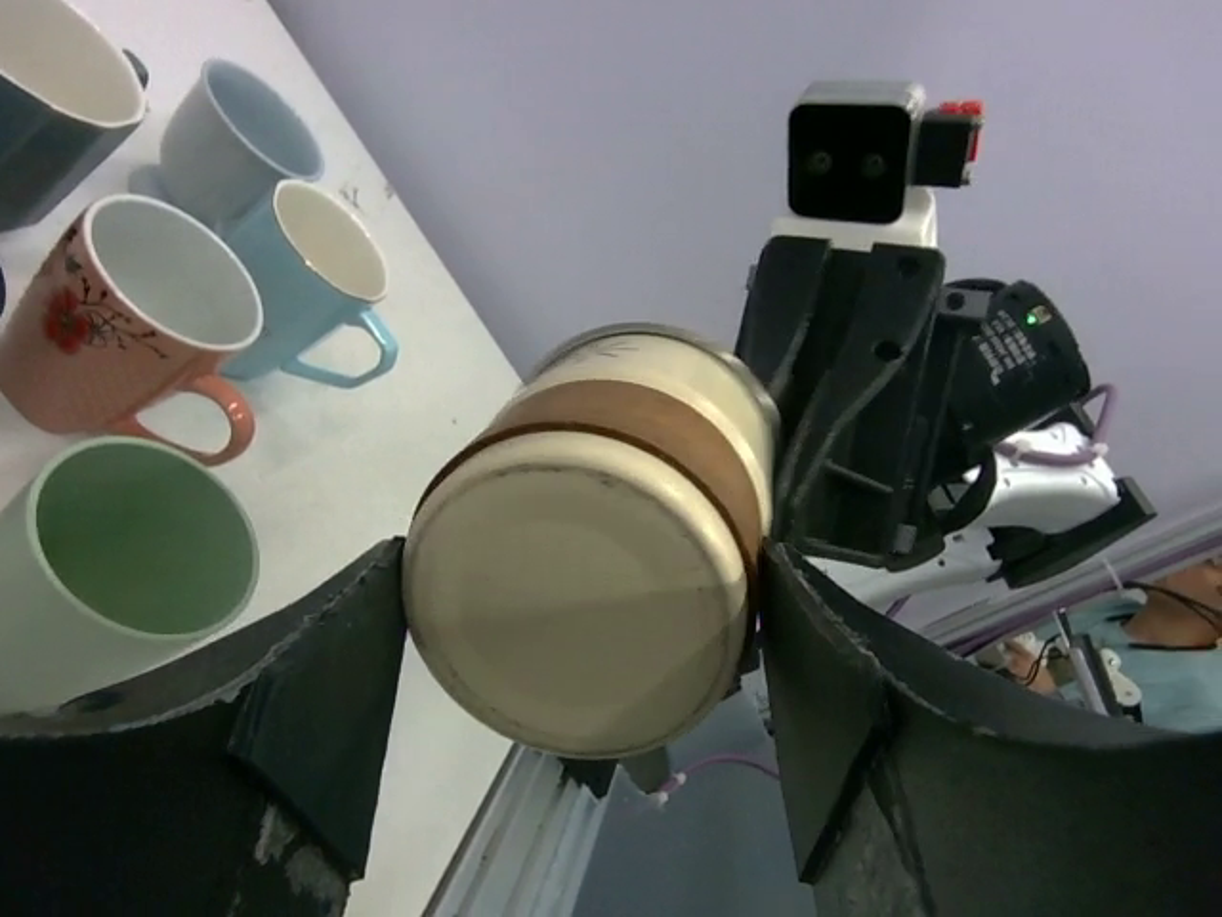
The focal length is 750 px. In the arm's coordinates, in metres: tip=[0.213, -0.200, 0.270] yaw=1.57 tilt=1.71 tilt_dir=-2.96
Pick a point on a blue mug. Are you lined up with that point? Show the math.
Blue mug: at (291, 256)
Going straight down, the gripper lands at: (581, 587)
Offset right in the picture ≈ -0.076 m
Offset up in the picture ≈ 0.284 m
Picture right, in the arm's axes = (cos(yaw), sin(yaw)) = (cos(1.57), sin(1.57)) = (0.001, 1.000)
Picture up, in the arm's axes = (-sin(yaw), cos(yaw)) = (-1.000, 0.001)
Move = offset right × picture right + offset up × picture up = -0.076 × (0.001, 1.000) + 0.284 × (-1.000, 0.001) = (-0.284, -0.076) m
New position = tip + move = (0.213, -0.200) + (-0.284, -0.076) = (-0.071, -0.276) m
Distance to move = √((-0.284)² + (-0.076)²) = 0.294 m
Lined up (within 0.02 m)? 0.294 ≥ 0.02, so no
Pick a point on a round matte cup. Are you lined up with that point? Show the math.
Round matte cup: at (128, 553)
Going straight down, the gripper lands at: (581, 587)
Offset right in the picture ≈ -0.041 m
Offset up in the picture ≈ 0.119 m
Picture right, in the arm's axes = (cos(yaw), sin(yaw)) = (cos(1.57), sin(1.57)) = (0.001, 1.000)
Picture up, in the arm's axes = (-sin(yaw), cos(yaw)) = (-1.000, 0.001)
Move = offset right × picture right + offset up × picture up = -0.041 × (0.001, 1.000) + 0.119 × (-1.000, 0.001) = (-0.119, -0.041) m
New position = tip + move = (0.213, -0.200) + (-0.119, -0.041) = (0.094, -0.241) m
Distance to move = √((-0.119)² + (-0.041)²) = 0.126 m
Lined up (within 0.02 m)? 0.126 ≥ 0.02, so no
